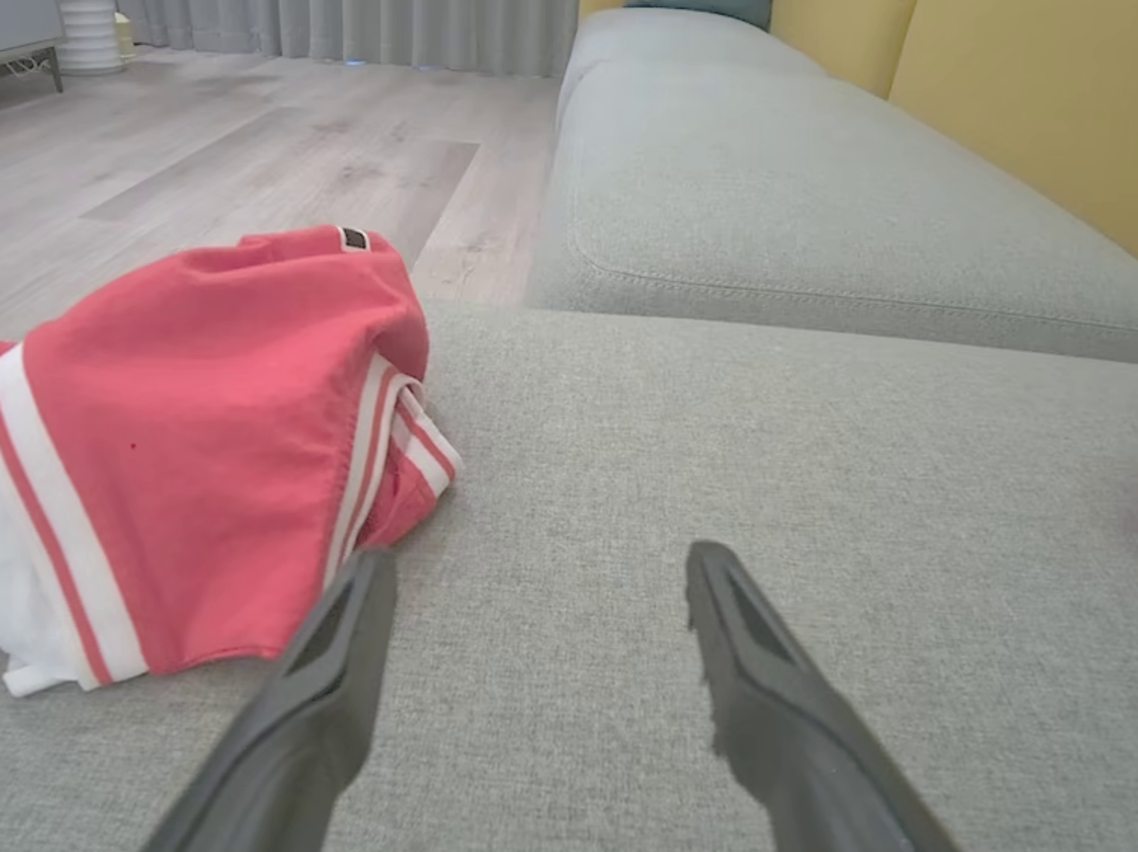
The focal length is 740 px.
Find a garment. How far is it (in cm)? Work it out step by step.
Pixel: (103, 488)
Endpoints: (26, 337), (103, 683)
Size in the image = sqrt((103 - 26)^2 + (683 - 337)^2) = 354 px
Real size: about 9.0 cm
Distance = focal length * real size / size in the image = 740 * 9.0 / 354 = 18.8 cm
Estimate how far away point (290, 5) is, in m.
3.219
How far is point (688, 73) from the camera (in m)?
1.182
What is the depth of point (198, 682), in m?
0.198
